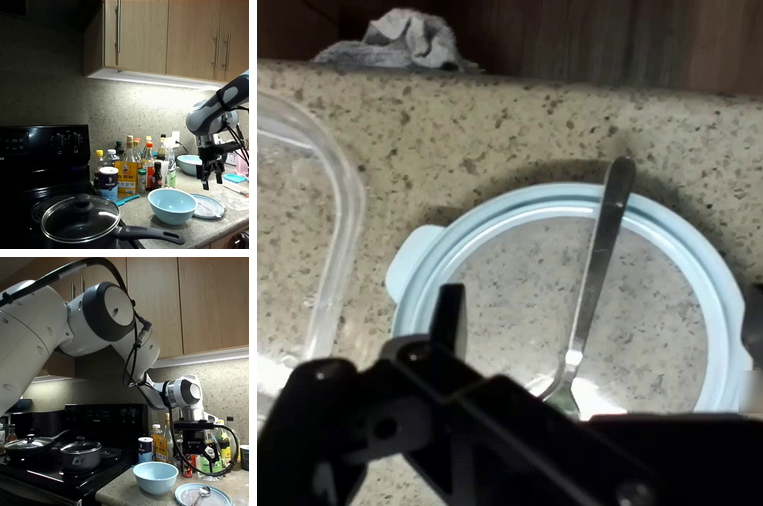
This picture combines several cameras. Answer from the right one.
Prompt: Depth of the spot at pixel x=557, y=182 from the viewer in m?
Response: 0.261 m

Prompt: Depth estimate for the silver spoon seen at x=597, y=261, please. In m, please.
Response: 0.258 m

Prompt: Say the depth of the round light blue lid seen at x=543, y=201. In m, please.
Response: 0.261 m

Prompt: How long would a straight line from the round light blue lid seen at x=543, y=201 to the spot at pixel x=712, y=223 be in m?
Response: 0.088 m

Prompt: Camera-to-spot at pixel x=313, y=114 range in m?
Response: 0.269 m

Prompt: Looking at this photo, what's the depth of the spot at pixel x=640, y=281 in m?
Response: 0.265 m

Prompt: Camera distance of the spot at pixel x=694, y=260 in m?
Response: 0.256 m

